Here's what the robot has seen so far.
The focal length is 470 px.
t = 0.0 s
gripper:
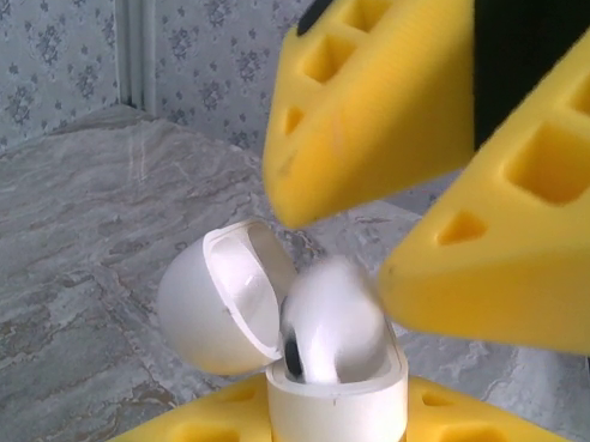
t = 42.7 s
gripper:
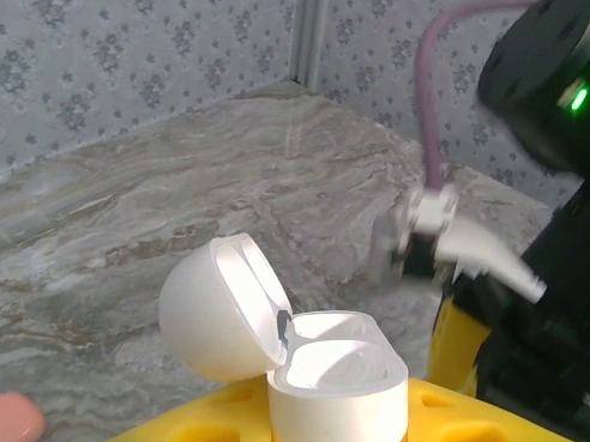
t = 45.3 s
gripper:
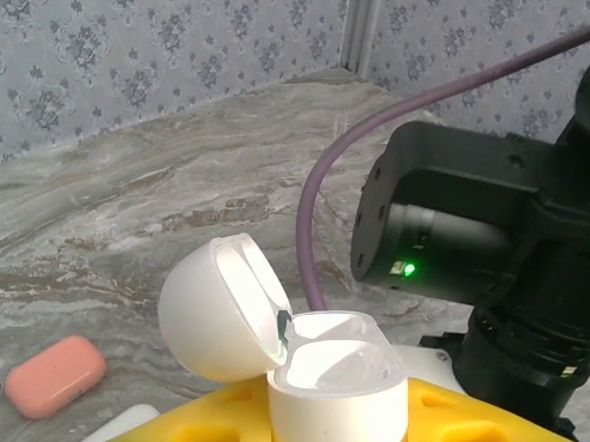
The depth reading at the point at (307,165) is 605mm.
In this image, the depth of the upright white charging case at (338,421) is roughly 62mm.
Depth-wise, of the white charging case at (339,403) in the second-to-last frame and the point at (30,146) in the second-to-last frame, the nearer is the white charging case at (339,403) in the second-to-last frame.
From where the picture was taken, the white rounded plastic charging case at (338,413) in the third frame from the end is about 60mm away.
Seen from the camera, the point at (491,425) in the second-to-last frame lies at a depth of 70mm.
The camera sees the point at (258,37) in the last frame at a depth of 734mm.
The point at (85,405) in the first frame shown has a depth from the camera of 347mm.
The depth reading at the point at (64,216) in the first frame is 513mm.
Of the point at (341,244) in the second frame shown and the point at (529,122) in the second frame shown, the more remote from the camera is the point at (341,244) in the second frame shown.
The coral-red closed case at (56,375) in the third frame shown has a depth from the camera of 334mm.
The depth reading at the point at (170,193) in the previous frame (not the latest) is 558mm.
